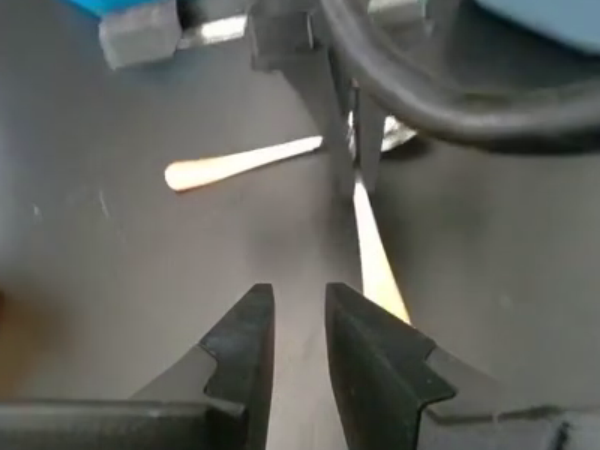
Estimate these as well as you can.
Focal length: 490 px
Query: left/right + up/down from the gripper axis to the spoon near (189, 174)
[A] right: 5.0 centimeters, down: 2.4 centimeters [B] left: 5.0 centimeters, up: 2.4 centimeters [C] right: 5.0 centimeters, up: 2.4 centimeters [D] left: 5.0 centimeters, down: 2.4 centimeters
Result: D
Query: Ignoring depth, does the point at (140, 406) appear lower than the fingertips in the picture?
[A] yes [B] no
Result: A
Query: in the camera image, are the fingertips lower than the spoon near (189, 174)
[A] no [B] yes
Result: B
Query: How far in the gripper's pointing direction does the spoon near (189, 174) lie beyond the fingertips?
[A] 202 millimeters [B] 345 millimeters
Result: A
